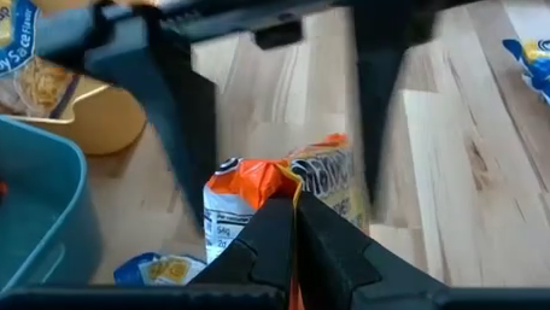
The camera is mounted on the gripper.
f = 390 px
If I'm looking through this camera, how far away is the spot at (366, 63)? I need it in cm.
Approximately 13.3 cm.

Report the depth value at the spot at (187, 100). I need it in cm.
Looks like 15.6 cm.

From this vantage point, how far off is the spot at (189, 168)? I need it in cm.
Maybe 14.7 cm.

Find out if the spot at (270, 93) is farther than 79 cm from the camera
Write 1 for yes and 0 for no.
0

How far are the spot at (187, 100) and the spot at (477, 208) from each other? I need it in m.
0.233 m or so.

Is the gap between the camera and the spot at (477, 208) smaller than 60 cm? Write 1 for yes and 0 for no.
1

